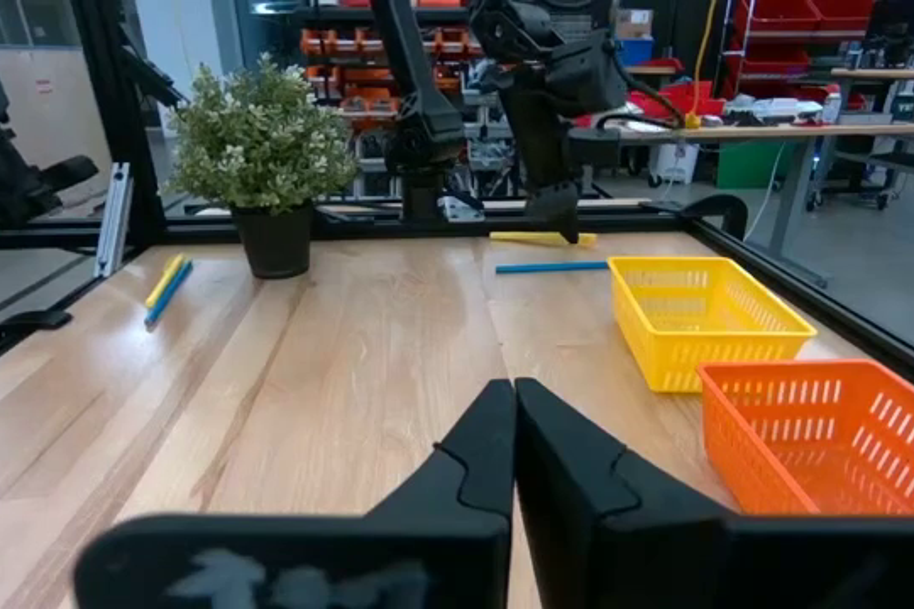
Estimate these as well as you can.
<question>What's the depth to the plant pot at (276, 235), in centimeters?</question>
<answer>roughly 57.4 centimeters</answer>
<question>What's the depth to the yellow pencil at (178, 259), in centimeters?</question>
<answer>roughly 64.1 centimeters</answer>
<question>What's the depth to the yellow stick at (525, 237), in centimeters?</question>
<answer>roughly 73.5 centimeters</answer>
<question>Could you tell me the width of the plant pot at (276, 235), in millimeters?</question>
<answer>roughly 69 millimeters</answer>
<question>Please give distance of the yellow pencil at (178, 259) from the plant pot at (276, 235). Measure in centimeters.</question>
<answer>roughly 15.6 centimeters</answer>
